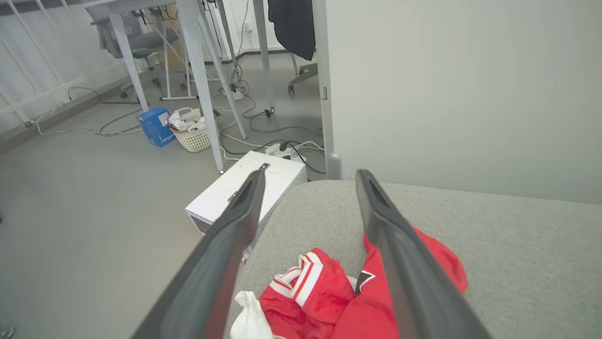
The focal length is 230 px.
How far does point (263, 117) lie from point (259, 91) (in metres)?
0.48

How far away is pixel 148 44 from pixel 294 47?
1.24m

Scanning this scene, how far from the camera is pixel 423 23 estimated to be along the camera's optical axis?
42.9cm

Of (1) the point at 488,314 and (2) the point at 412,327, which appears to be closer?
(2) the point at 412,327

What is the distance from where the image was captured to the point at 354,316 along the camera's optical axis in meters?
0.20

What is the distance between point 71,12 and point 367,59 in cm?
282.4

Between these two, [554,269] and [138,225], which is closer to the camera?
[554,269]

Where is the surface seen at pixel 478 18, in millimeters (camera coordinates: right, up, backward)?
(316, 255, -394)

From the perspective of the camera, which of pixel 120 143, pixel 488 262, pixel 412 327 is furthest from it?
pixel 120 143

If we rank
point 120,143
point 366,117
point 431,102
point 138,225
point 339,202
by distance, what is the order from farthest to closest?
point 120,143 → point 138,225 → point 366,117 → point 431,102 → point 339,202

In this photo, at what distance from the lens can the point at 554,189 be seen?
524 millimetres

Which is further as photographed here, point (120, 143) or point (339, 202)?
point (120, 143)

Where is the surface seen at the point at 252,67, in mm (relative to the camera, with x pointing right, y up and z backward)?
(-519, 1019, -2471)

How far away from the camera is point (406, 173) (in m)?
0.65

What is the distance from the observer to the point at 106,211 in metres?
1.00

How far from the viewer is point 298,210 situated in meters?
0.42

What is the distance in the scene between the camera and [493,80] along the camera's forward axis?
1.458 feet

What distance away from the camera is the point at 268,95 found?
1.54m

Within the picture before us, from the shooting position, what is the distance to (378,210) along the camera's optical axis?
0.261ft

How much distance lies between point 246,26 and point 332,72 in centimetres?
259.4

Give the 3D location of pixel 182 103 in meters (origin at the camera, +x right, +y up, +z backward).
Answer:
(-0.955, 0.470, -1.843)

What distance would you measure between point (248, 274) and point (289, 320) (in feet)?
0.34

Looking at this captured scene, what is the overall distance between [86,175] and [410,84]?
1.64 metres
